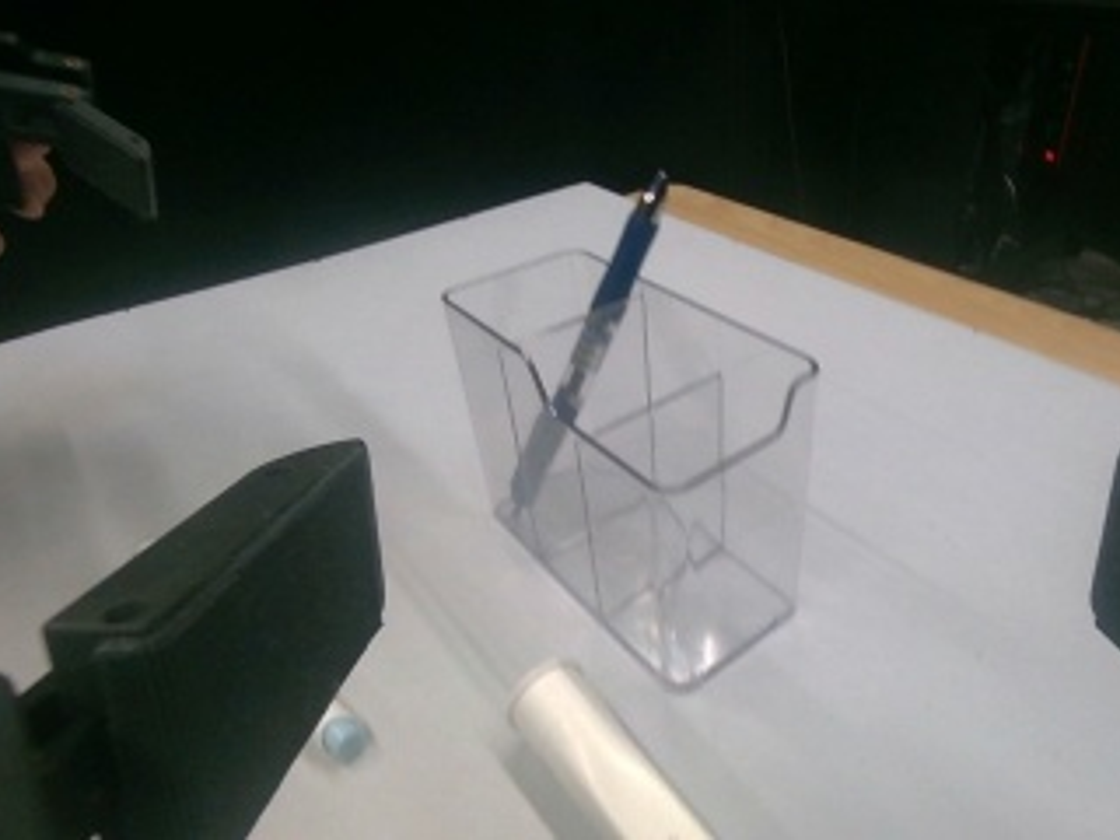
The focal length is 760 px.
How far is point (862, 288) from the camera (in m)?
0.54
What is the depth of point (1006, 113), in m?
1.78
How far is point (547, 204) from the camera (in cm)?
65.8
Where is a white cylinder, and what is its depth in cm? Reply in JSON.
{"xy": [565, 722], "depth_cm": 21.3}
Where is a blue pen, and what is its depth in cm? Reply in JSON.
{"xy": [607, 306], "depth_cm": 27.2}
